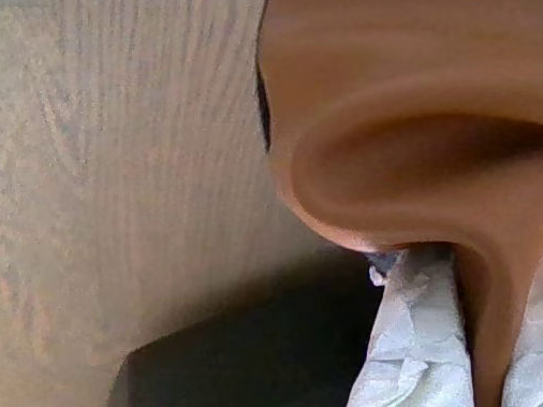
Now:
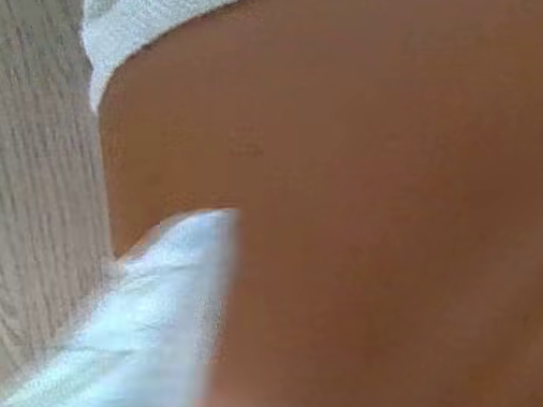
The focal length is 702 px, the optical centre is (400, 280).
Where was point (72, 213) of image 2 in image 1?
[147, 0]
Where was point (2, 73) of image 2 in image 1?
out of view
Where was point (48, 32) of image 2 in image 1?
out of view
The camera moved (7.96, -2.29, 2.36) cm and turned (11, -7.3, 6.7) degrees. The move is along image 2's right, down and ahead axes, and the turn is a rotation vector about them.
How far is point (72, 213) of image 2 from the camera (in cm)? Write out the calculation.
In image 1: (147, 0)
Lens distortion: small
Without the rotation = (147, 0) rotated by (-11, 7.3, -6.7) degrees = (234, 177)
Disparity in x = 234 - 72 = 162 px
Pixels from centre = 234 - 400 = -166 px
Depth = (focal length * move right - pixels from centre * move ahead) / disparity = (702 * 7.96 - (-166) * 2.36) / 162 = (5587.92 - (-391.76)) / 162 = 5979.68 / 162 = 36.9 cm
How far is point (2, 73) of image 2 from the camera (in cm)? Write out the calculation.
In image 1: out of view, so can't triangulate
Depth by eye: about 32.2 cm
